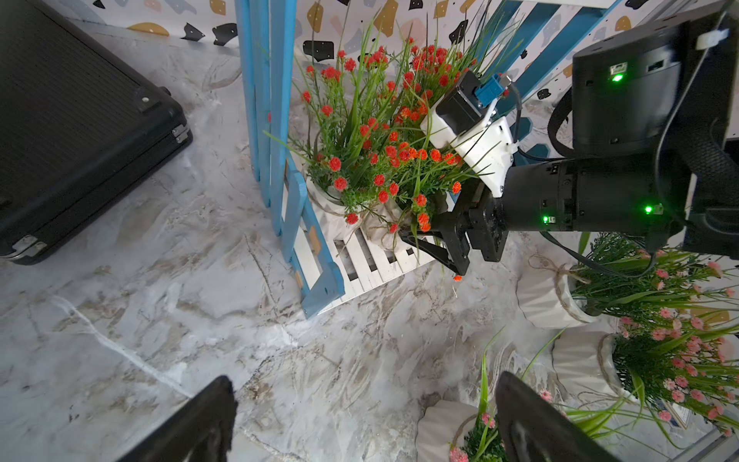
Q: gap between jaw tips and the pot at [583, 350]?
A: 17.0 inches
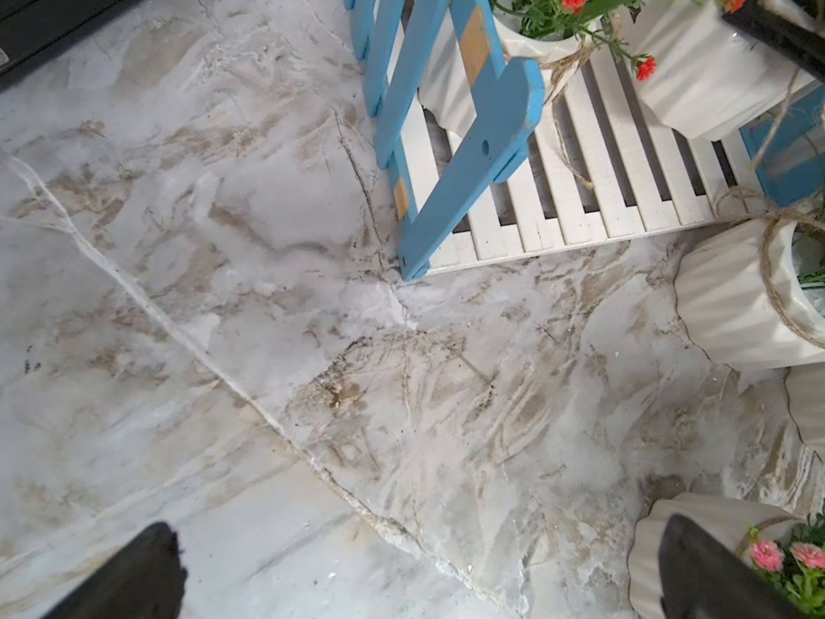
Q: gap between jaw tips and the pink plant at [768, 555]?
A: 6.2 inches
